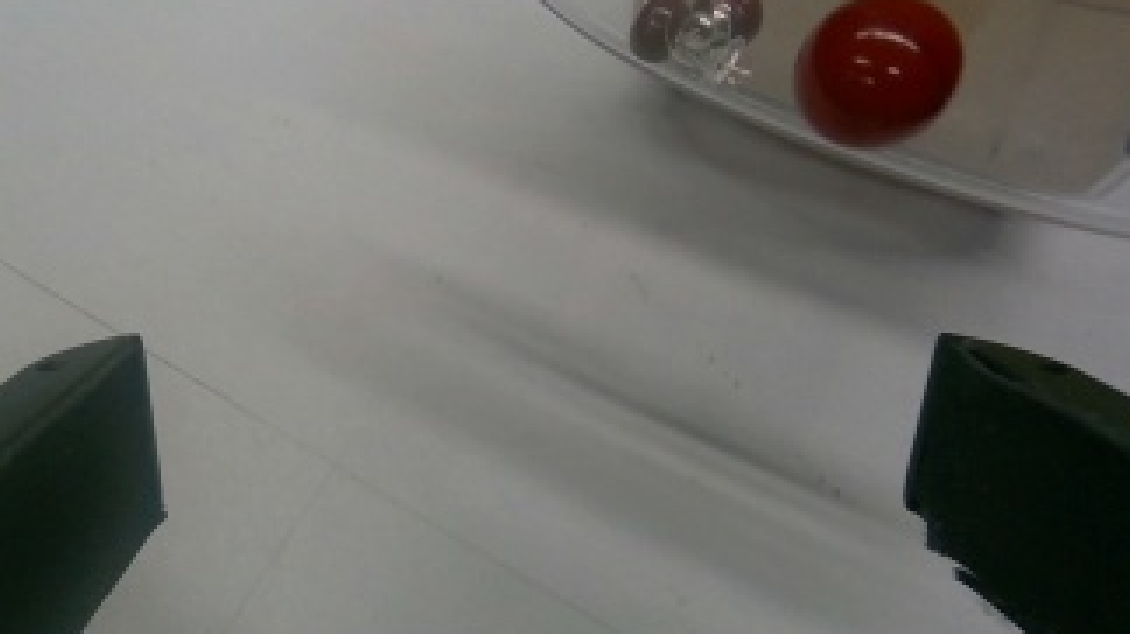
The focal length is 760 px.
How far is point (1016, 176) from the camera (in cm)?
18.6
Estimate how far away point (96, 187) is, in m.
0.250
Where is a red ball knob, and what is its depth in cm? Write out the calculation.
Position in the image: (879, 54)
Endpoints: (828, 18), (929, 119)
Apparent size = √((929 − 828)² + (119 − 18)²) = 143 px
True size ≈ 1.6 cm
Distance = focal length × true size ÷ apparent size = 760 × 1.6 ÷ 143 = 8.5 cm
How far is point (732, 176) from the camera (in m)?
0.227
